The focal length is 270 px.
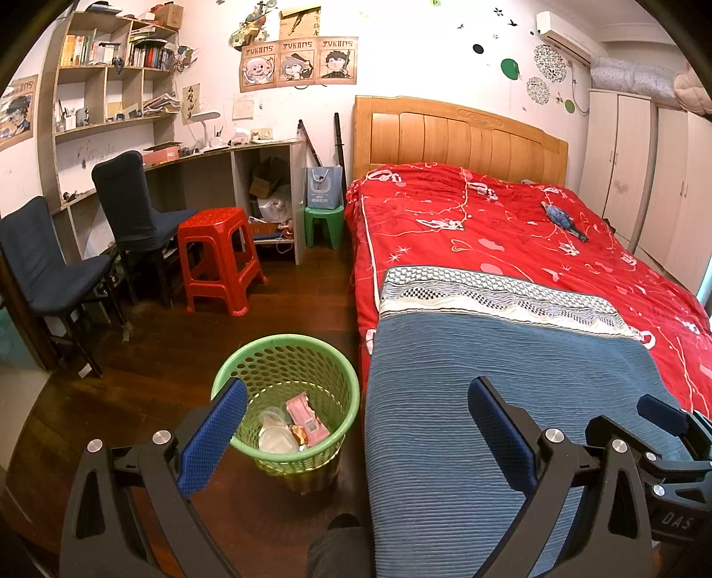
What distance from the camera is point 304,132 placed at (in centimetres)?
163.5

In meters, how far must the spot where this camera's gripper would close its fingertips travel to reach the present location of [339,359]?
0.393

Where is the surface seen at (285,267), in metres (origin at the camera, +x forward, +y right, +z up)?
(1.643, -0.429, 0.214)

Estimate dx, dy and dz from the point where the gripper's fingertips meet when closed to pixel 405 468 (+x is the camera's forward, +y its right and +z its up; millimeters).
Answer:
(117, 54, -140)

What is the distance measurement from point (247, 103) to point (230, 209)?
1002mm

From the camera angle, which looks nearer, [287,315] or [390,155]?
[287,315]

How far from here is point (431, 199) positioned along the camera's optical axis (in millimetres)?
1207

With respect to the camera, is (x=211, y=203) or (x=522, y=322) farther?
(x=211, y=203)

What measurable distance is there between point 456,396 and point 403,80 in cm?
200.3

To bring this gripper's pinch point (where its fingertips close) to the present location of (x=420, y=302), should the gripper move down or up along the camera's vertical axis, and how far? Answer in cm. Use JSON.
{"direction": "up", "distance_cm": 3.6}

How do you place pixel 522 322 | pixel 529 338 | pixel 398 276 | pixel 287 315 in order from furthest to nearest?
pixel 287 315 → pixel 398 276 → pixel 522 322 → pixel 529 338

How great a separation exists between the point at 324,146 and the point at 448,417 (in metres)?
1.908

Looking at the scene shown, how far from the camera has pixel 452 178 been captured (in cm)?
140.1

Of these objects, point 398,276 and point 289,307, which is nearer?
point 398,276

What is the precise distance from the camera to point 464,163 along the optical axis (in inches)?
64.90

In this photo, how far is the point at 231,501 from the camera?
0.568 meters

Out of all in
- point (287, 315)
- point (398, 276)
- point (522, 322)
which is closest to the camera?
point (522, 322)

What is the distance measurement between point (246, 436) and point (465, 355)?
474mm

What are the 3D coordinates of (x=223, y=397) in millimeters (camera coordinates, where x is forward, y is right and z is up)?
(90, -49, -36)

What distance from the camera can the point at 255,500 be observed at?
0.586 metres

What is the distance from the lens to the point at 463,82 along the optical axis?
1391 millimetres

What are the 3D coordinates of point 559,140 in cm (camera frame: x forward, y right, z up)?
(149.3, 170.0, 135.0)

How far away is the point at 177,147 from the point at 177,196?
1.369 ft

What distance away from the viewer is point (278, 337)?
21.69 inches

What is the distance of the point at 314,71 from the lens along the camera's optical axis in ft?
4.525

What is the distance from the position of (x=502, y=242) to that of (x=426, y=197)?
21.76 inches

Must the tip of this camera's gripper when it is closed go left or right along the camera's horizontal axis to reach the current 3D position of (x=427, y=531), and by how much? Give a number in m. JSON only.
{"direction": "right", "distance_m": 0.067}
